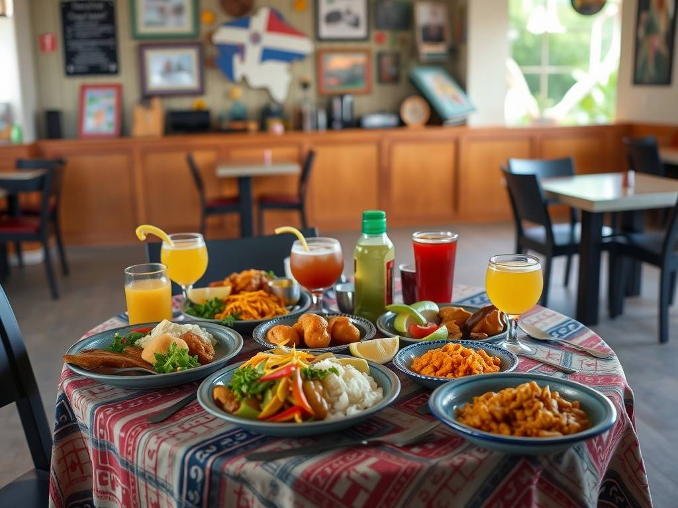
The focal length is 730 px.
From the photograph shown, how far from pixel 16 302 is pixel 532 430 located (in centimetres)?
460

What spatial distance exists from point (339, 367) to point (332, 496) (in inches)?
9.8

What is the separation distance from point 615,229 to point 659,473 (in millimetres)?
2646

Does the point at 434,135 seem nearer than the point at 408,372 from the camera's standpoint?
No

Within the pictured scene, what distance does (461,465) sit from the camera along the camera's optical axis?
1.04m

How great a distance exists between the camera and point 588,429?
3.47ft

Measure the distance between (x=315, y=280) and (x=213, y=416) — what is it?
570 millimetres

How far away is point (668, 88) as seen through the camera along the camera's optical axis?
6613 millimetres

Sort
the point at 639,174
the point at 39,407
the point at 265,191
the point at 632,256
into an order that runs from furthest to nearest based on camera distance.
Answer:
the point at 265,191
the point at 639,174
the point at 632,256
the point at 39,407

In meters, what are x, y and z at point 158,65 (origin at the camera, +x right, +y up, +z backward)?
(-1.78, 1.86, -7.16)

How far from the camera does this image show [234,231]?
23.1ft

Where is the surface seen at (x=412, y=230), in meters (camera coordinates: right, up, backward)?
(0.71, 0.23, -7.04)

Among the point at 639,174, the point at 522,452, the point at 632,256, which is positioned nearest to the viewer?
the point at 522,452

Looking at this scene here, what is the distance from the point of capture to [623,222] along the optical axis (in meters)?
4.53

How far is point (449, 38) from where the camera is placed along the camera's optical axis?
7.61 metres

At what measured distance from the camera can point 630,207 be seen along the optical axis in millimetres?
3793

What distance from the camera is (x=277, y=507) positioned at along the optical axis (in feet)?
3.39

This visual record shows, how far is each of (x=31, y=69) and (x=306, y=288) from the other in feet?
20.0

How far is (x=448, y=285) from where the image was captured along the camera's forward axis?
5.81ft

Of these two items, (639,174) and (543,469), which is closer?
(543,469)

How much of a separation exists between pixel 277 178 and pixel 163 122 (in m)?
1.33

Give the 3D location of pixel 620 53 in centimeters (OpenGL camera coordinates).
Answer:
(282, 201, -727)

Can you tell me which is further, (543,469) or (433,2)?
(433,2)
